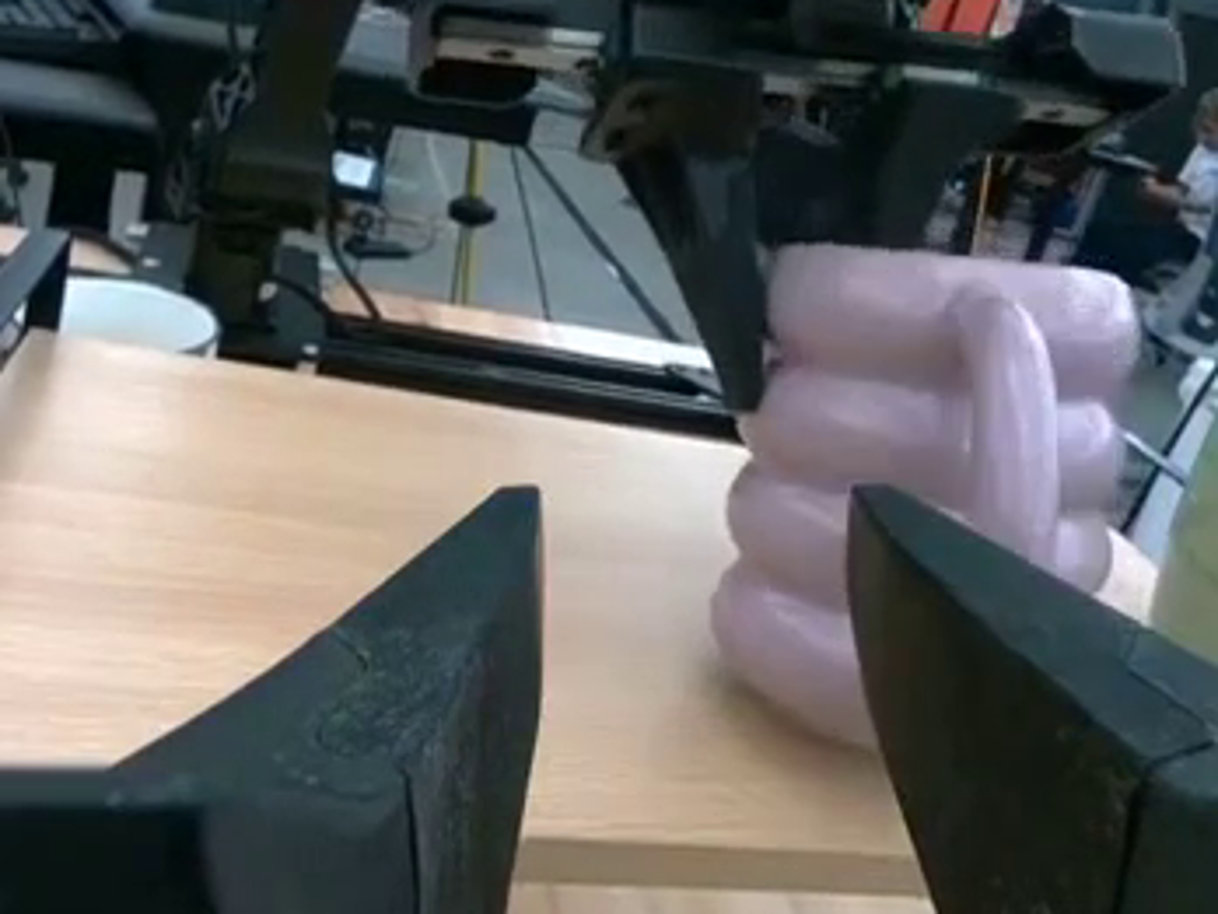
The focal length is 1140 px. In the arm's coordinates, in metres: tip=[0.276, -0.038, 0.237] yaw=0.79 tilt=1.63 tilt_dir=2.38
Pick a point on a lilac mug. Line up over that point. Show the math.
Lilac mug: at (953, 355)
Where the gripper would land: below the image
Error right in the image ≈ 0.068 m
Error up in the image ≈ 0.129 m
Image right, in the arm's axes = (cos(yaw), sin(yaw)) = (cos(0.79), sin(0.79)) = (0.704, 0.710)
Image up, in the arm's axes = (-sin(yaw), cos(yaw)) = (-0.710, 0.704)
Move = error right · image right + error up · image up = 0.068 · (0.704, 0.710) + 0.129 · (-0.710, 0.704) = (-0.044, 0.139) m
Goal = tip + move = (0.276, -0.038) + (-0.044, 0.139) = (0.232, 0.101) m
Length of the move = √((-0.044)² + 0.139²) = 0.146 m
Already lined up (within 0.02 m)? 0.146 ≥ 0.02, so no
